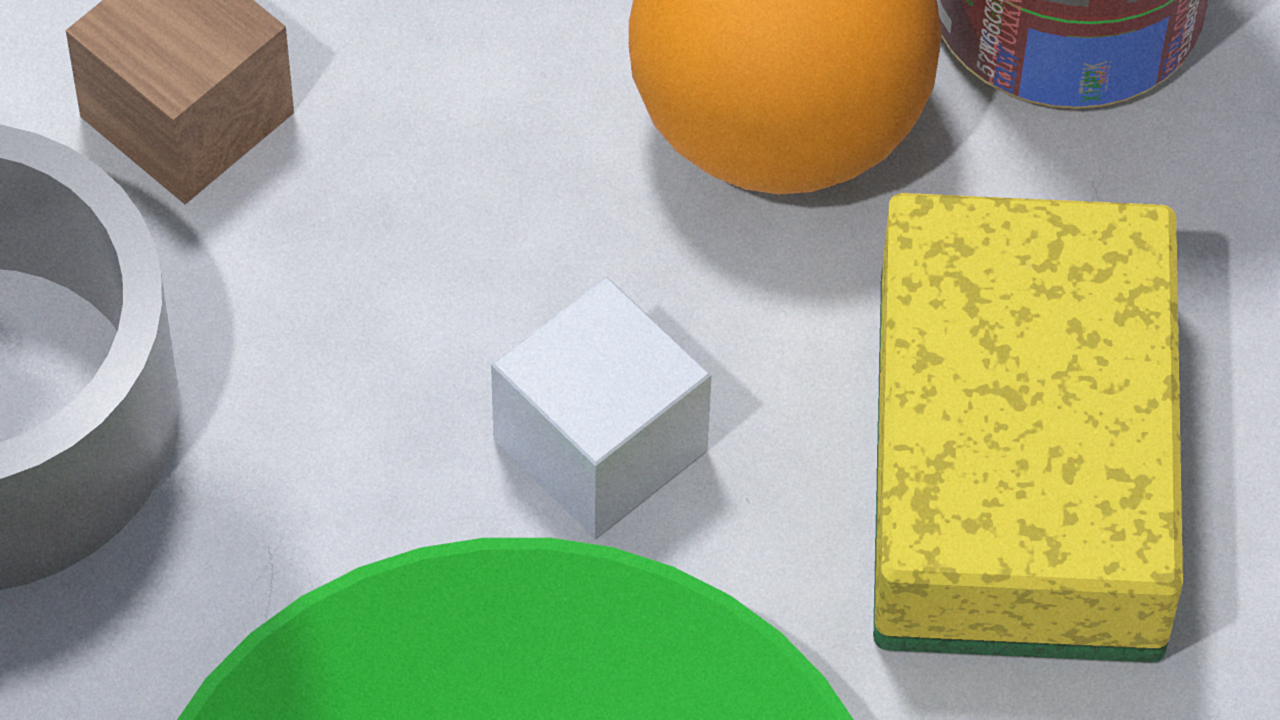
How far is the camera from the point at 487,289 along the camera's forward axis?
102.9 centimetres

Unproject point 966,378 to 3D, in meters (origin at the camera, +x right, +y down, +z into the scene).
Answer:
(0.071, 0.004, 0.978)

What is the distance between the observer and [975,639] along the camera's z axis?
975 millimetres

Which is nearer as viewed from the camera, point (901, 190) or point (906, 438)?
point (906, 438)

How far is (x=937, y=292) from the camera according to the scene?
3.246 feet

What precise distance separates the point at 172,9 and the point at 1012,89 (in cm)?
19.6

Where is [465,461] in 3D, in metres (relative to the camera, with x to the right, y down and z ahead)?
(-0.039, 0.023, 1.006)

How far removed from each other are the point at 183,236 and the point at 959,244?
0.180 meters

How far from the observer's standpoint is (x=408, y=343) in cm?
102.1

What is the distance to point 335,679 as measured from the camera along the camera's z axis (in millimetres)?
962

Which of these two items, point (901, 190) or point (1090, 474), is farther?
point (901, 190)

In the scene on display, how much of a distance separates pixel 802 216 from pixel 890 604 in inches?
4.57

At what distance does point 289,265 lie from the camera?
103.2 cm

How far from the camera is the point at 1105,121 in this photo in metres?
1.055

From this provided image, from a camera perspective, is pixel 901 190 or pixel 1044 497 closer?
pixel 1044 497

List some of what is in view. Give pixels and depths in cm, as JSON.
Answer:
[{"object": "cube", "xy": [600, 406], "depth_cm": 97.4}]

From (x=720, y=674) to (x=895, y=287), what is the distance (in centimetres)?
9.6

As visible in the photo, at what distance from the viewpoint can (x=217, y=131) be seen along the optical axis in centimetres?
102.9
